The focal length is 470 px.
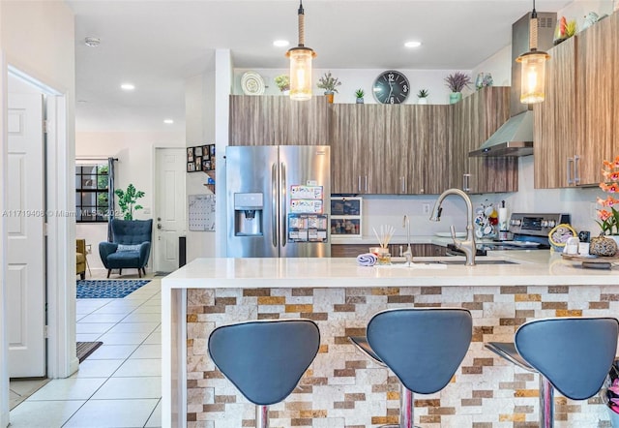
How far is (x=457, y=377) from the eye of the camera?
2.26 metres

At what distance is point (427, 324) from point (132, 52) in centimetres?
407

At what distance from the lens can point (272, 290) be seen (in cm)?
220

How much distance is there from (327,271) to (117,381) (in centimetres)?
203

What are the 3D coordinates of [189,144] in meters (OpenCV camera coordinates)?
(-1.44, -0.83, 5.58)

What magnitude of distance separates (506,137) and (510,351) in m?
2.17

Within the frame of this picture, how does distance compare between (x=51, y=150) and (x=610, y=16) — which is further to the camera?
(x=51, y=150)

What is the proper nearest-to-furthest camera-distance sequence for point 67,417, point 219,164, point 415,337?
1. point 415,337
2. point 67,417
3. point 219,164

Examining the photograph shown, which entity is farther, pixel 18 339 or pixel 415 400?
pixel 18 339

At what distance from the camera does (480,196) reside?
4.93m

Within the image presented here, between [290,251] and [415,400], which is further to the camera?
[290,251]

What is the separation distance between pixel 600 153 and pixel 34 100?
368 centimetres

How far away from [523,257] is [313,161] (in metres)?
1.92

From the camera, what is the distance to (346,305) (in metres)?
2.22

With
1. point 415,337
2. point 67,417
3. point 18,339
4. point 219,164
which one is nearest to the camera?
point 415,337

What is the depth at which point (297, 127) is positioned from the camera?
177 inches

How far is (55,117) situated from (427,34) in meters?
3.03

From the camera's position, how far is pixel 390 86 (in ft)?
16.6

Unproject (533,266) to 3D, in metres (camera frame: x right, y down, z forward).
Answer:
(1.13, 0.27, 2.35)

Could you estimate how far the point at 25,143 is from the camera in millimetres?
3270

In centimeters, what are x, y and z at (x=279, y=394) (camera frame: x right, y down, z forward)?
(-11, 64, 166)

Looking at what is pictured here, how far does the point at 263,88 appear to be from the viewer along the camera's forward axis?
15.7 ft

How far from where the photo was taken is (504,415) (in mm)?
2266
